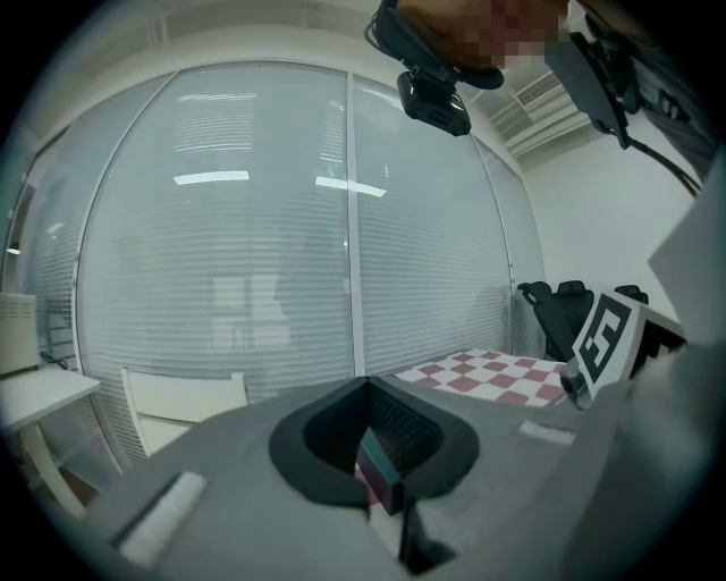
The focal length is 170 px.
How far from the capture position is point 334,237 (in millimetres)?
502

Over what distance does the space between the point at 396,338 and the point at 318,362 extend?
0.268 metres

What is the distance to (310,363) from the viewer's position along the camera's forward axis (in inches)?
17.83

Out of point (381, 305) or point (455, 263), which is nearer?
point (381, 305)

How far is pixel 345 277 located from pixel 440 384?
0.410 meters

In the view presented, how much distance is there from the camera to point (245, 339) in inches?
15.41

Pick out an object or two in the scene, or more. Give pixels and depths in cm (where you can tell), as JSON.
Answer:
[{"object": "blinds", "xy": [272, 250], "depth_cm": 43.3}, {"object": "black office chair", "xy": [570, 313]}]

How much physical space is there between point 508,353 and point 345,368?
109.8 centimetres

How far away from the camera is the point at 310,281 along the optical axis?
0.469 metres

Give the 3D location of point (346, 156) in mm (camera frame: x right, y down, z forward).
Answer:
(-66, -498, 532)

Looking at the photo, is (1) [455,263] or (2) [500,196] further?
(2) [500,196]

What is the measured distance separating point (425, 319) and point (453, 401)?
0.590 m

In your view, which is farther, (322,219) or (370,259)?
(370,259)

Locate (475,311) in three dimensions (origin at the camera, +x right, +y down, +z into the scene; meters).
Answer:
(0.544, 0.101, 0.746)

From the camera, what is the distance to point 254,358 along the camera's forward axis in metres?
0.397

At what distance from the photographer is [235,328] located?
1.258ft

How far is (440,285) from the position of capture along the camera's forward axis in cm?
66.0

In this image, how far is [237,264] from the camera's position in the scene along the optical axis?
15.53 inches
